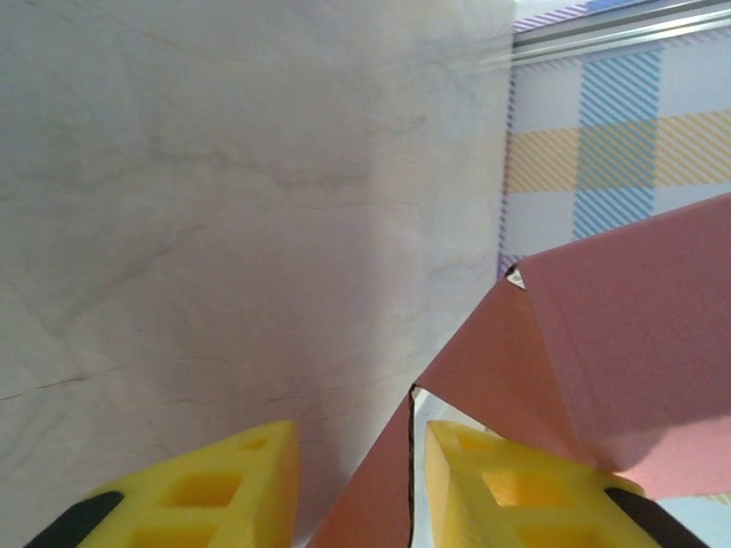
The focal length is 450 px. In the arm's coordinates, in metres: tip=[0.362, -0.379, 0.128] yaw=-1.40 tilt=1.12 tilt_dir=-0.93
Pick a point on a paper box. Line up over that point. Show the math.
Paper box: pixel (597, 365)
Where the gripper would land: (82, 383)
Error right in the image ≈ -0.004 m
Error up in the image ≈ 0.022 m
Image right, in the arm's axes = (cos(yaw), sin(yaw)) = (cos(-1.40), sin(-1.40)) = (0.170, -0.985)
Image up, in the arm's axes = (-sin(yaw), cos(yaw)) = (0.985, 0.170)
Move = error right × image right + error up × image up = -0.004 × (0.170, -0.985) + 0.022 × (0.985, 0.170) = (0.021, 0.008) m
Goal = tip + move = (0.362, -0.379) + (0.021, 0.008) = (0.383, -0.371) m
Length of the move = √(0.021² + 0.008²) = 0.022 m
Lined up before moving (within 0.02 m)? 0.022 ≥ 0.02, so no
